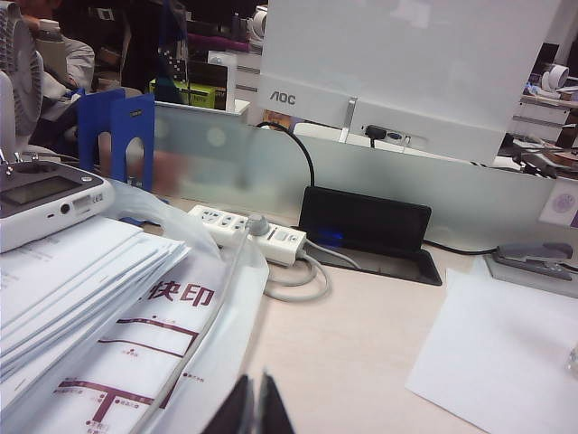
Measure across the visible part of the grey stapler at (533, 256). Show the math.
True size: about 5.1 cm
Edge pixels: (531, 270), (537, 243)
Apparent size = sqrt((537 - 531)^2 + (270 - 243)^2) = 28 px
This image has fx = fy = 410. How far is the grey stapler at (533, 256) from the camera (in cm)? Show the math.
Depth = focal length * true size / apparent size = 410 * 5.1 / 28 = 74.7 cm
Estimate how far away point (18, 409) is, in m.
0.317
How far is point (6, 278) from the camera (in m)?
0.402
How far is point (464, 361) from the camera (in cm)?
52.2
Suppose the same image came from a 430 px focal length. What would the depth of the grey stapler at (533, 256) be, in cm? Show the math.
Depth = focal length * true size / apparent size = 430 * 5.1 / 28 = 78.3 cm
